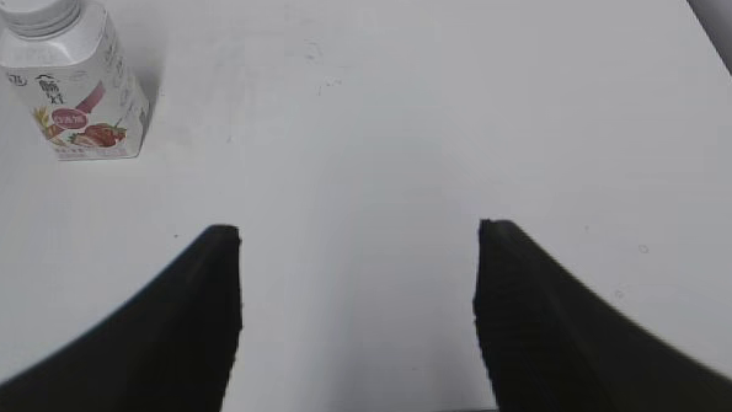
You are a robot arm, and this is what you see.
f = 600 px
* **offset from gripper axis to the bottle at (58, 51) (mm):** left 167 and down 22
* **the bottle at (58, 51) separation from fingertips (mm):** 294
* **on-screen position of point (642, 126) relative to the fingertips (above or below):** above
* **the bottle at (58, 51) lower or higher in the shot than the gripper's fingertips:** higher
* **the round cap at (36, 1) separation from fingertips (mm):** 296
